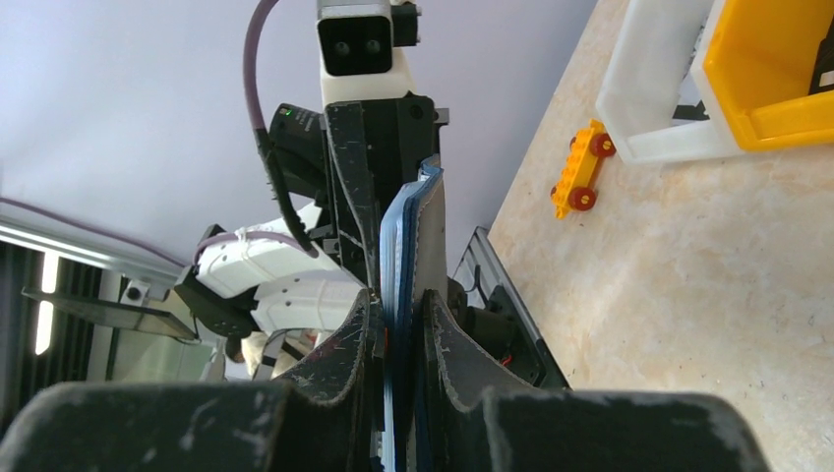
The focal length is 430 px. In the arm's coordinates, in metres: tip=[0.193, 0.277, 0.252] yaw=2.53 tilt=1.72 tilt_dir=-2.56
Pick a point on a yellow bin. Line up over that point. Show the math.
Yellow bin: pixel (759, 59)
Going straight down, the gripper lands: right of the picture
Offset right in the picture ≈ 0.149 m (measured parallel to the ground, though from here the point appears left of the landing spot)
Offset up in the picture ≈ 0.163 m
Picture right, in the arm's axes = (cos(yaw), sin(yaw)) = (cos(2.53), sin(2.53)) = (-0.819, 0.574)
Picture up, in the arm's axes = (-sin(yaw), cos(yaw)) = (-0.574, -0.819)
Move = offset right × picture right + offset up × picture up = 0.149 × (-0.819, 0.574) + 0.163 × (-0.574, -0.819) = (-0.216, -0.048) m
New position = tip + move = (0.193, 0.277) + (-0.216, -0.048) = (-0.023, 0.229) m
Length of the move = √((-0.216)² + (-0.048)²) = 0.221 m
Already lined up (within 0.02 m)? 0.221 ≥ 0.02, so no
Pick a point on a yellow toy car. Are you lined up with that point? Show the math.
Yellow toy car: pixel (571, 192)
Going straight down, the gripper lands: right of the picture
Offset right in the picture ≈ -0.007 m
Offset up in the picture ≈ 0.334 m
Picture right, in the arm's axes = (cos(yaw), sin(yaw)) = (cos(2.53), sin(2.53)) = (-0.819, 0.574)
Picture up, in the arm's axes = (-sin(yaw), cos(yaw)) = (-0.574, -0.819)
Move = offset right × picture right + offset up × picture up = -0.007 × (-0.819, 0.574) + 0.334 × (-0.574, -0.819) = (-0.186, -0.278) m
New position = tip + move = (0.193, 0.277) + (-0.186, -0.278) = (0.007, -0.001) m
Length of the move = √((-0.186)² + (-0.278)²) = 0.334 m
Lined up (within 0.02 m)? 0.334 ≥ 0.02, so no
